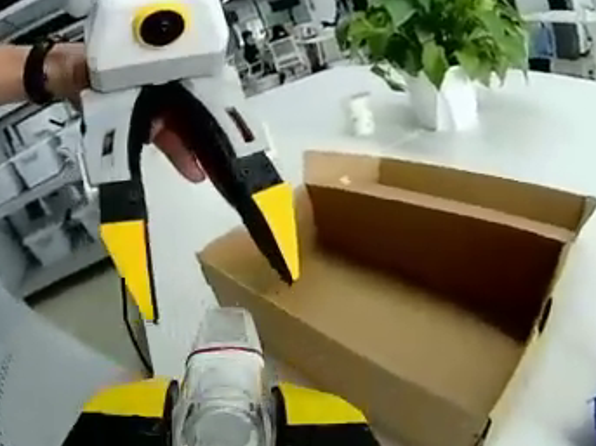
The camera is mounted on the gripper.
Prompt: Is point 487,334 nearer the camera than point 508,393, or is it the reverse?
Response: point 508,393

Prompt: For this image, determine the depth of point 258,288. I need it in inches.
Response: 15.5

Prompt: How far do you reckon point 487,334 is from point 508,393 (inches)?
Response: 5.4

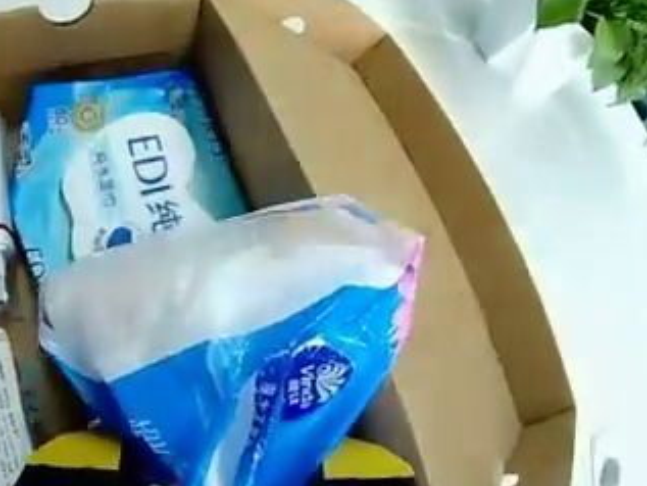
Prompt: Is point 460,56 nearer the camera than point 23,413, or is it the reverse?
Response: point 23,413

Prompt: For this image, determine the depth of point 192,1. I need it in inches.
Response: 7.9

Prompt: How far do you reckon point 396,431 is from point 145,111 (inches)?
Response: 7.9

